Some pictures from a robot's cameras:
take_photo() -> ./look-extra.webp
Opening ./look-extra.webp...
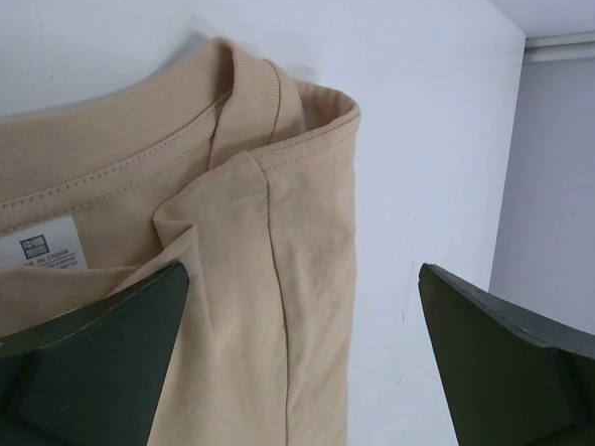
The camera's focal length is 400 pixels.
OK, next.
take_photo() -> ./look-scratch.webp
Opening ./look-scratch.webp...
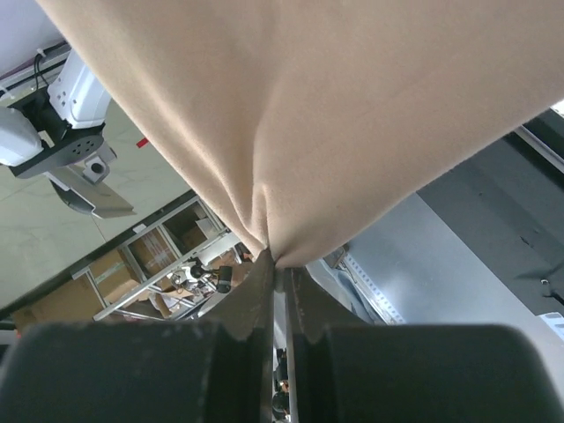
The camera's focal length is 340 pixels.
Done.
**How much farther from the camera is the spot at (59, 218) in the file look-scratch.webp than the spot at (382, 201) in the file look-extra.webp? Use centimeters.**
243.9 cm.

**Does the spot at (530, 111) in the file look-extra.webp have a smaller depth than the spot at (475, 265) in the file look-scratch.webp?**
No.

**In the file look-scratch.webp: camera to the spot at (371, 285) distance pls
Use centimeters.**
62.9 cm.

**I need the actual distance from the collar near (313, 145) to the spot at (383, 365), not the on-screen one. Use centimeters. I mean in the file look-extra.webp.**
21.0 cm.

